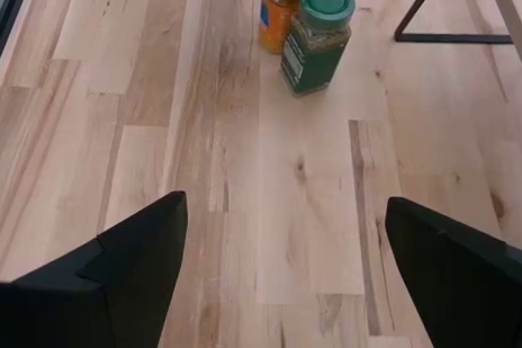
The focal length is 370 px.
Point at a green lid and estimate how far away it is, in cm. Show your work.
Location: (329, 0)
Opposite edges: (302, 4), (354, 4)
Size in the image = 354 - 302 = 52 px
Real size: about 4.3 cm
Depth = focal length * real size / size in the image = 370 * 4.3 / 52 = 30.6 cm
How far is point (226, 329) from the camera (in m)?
0.285
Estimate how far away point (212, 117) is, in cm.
36.3
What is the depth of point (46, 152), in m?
0.337
